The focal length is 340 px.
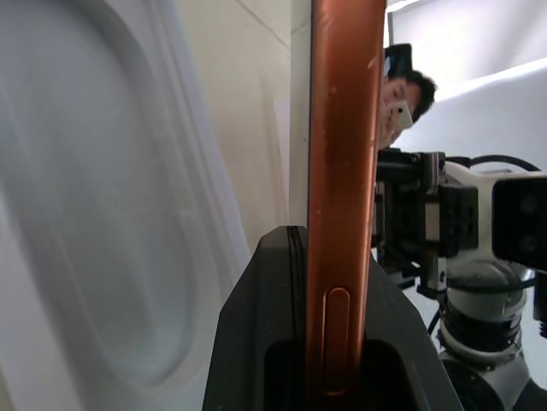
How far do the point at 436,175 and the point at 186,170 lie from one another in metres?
0.132

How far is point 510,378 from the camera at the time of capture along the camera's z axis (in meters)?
0.282

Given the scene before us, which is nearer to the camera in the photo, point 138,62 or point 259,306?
point 259,306

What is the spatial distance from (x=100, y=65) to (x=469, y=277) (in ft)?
0.862

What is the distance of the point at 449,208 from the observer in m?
0.171

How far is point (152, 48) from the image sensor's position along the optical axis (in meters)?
0.162

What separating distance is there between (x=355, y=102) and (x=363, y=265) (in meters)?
0.026

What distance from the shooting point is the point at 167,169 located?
0.536 ft

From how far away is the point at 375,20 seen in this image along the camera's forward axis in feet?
0.169

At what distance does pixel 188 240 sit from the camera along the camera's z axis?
17.1cm

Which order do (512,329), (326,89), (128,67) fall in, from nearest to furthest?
(326,89) < (128,67) < (512,329)

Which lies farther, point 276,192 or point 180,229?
point 276,192

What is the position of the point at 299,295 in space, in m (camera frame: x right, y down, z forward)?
(0.005, 0.017, 0.066)

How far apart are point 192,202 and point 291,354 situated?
0.421 ft

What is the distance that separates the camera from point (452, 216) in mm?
171

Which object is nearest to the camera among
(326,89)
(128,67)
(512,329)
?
(326,89)

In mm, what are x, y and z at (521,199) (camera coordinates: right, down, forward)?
(117, -4, 157)

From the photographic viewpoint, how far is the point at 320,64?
0.053 metres

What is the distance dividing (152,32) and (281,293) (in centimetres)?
15.6

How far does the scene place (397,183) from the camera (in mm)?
188

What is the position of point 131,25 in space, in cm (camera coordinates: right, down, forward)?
(-6.4, -8.2, 15.0)

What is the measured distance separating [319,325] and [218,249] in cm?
13.4
